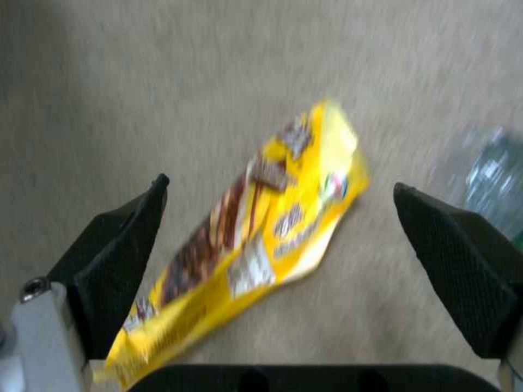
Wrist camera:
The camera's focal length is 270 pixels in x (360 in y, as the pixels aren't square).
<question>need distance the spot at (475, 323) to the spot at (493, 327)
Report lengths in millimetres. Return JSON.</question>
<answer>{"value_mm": 6}</answer>
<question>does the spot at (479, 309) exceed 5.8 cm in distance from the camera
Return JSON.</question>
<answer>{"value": true}</answer>
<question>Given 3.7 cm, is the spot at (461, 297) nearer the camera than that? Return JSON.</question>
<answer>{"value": false}</answer>
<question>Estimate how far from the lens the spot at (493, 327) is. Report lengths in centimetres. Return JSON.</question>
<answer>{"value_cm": 7.2}</answer>
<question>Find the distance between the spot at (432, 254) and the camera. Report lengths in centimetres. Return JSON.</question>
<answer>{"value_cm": 9.7}</answer>
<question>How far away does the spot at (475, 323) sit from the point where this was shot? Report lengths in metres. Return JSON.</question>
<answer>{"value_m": 0.079}</answer>
